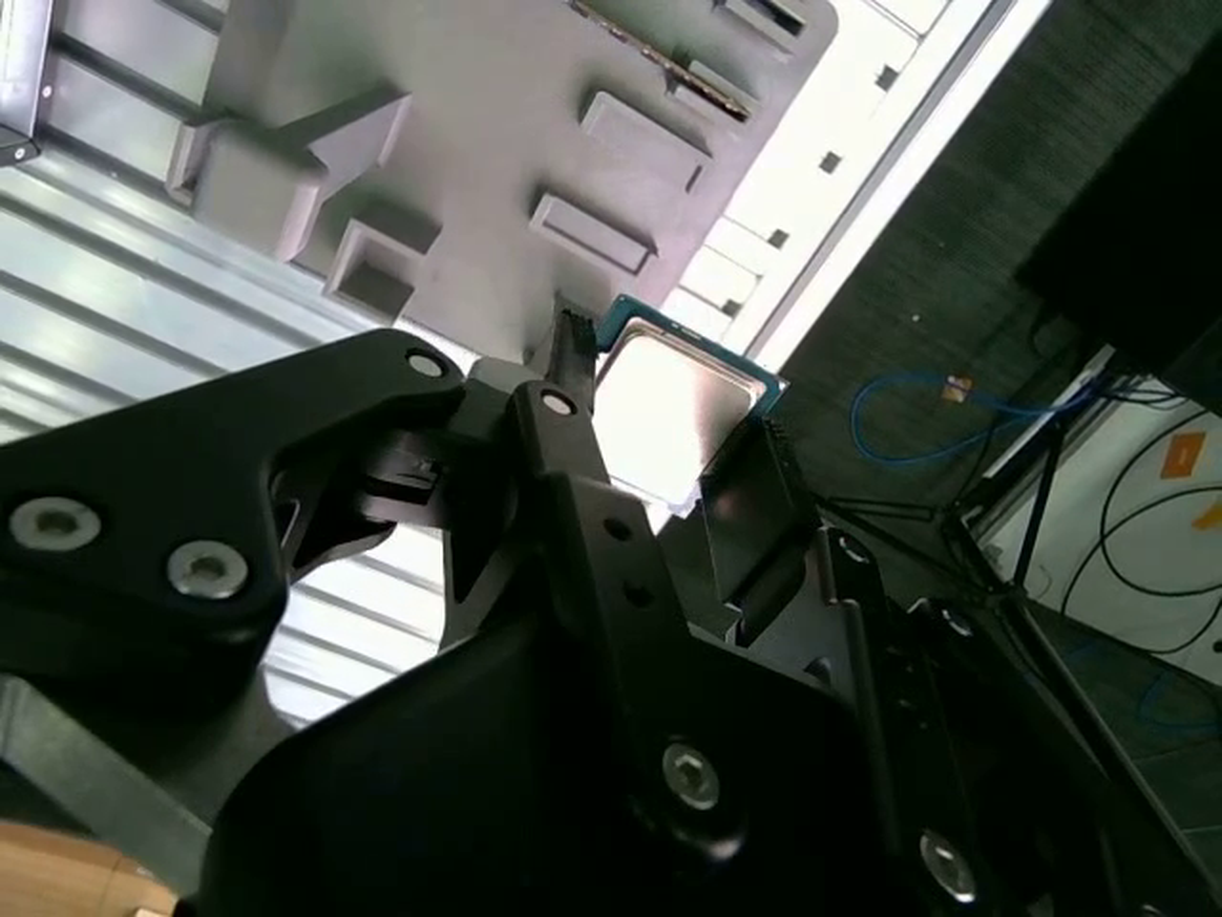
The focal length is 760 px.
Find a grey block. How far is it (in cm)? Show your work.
Position in the image: (558, 220)
Opposite edges: (536, 208), (645, 269)
Apparent span = sqrt((645 - 536)^2 + (269 - 208)^2) = 125 px
Actual span ≈ 5.5 cm
Distance from the camera = focal length * actual span / apparent span = 760 * 5.5 / 125 = 33.4 cm
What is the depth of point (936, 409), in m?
1.37
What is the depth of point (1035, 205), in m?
1.18
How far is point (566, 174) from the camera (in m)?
0.33
